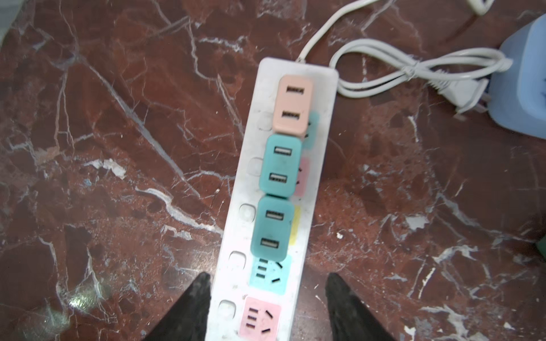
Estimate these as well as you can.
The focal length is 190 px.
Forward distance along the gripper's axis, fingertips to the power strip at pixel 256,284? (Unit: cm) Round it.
Looks like 5 centimeters.
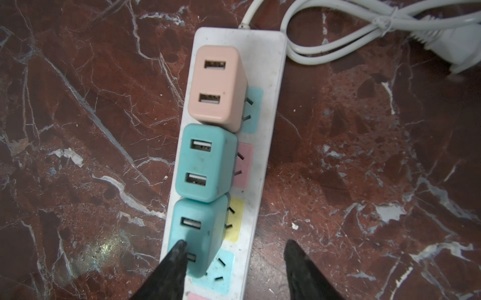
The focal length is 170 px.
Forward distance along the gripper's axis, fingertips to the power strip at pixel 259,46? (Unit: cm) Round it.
Looks like 9 centimeters.
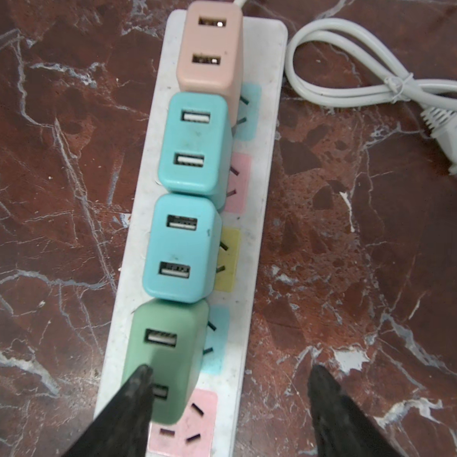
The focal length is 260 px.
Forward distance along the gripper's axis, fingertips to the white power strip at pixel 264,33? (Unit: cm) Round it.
Looks like 14 centimeters.
